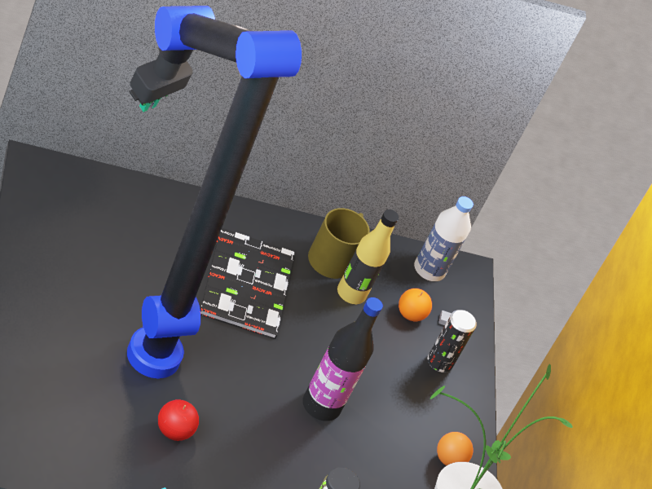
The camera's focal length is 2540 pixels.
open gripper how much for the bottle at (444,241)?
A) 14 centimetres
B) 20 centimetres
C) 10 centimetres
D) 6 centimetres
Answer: D
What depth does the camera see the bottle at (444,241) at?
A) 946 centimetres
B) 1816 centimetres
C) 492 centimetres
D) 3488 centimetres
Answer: C
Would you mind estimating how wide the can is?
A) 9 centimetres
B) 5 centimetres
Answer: B
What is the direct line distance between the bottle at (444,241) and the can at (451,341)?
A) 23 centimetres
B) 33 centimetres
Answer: A
